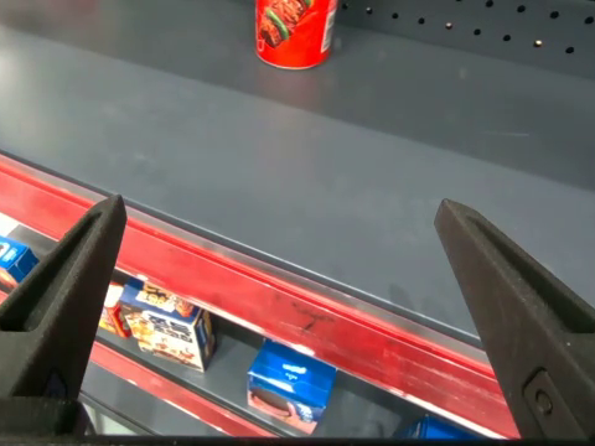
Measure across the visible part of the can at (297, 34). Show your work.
True size: about 6.8 cm
Opposite edges: (255, 34), (331, 34)
Size in pixels = 331 - 255 = 76 px
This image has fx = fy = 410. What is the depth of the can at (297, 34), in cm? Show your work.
Distance = focal length * true size / size in pixels = 410 * 6.8 / 76 = 36.7 cm
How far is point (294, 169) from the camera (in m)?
0.303
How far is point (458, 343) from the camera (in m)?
0.227
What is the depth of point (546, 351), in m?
0.079
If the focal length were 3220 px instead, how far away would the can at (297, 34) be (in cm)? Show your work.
Distance = focal length * true size / size in pixels = 3220 * 6.8 / 76 = 288.1 cm
